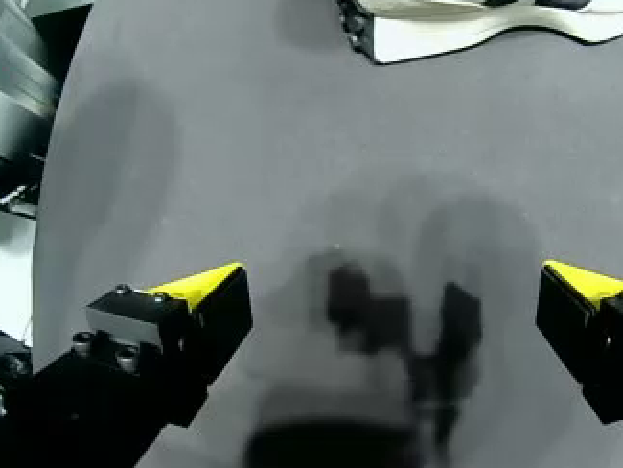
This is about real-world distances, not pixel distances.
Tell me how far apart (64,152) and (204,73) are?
5.67 inches

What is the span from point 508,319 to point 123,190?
0.873 ft

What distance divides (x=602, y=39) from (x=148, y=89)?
0.338 metres

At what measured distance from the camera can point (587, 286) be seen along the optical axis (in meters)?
0.079

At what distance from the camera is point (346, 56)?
0.249 metres

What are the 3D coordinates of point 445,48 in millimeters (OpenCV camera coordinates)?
(85, -117, 229)

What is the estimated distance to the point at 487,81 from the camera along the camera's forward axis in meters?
0.227

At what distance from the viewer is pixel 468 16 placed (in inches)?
8.18

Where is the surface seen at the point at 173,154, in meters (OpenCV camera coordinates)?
(-0.097, -0.050, 0.268)

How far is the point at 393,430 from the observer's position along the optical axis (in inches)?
8.69

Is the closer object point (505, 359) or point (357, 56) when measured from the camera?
point (505, 359)

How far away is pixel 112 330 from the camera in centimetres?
7.6

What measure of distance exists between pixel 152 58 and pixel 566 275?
12.16 inches

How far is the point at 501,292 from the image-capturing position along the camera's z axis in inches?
8.47

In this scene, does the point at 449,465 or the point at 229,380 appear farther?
the point at 229,380

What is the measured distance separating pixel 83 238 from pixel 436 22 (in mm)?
295

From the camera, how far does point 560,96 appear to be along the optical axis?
215 millimetres

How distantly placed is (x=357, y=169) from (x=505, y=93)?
0.350ft

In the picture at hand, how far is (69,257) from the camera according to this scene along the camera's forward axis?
280 millimetres

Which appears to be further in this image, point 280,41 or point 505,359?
point 280,41

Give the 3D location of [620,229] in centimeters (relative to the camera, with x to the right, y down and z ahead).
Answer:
(18.7, 0.9, 20.0)
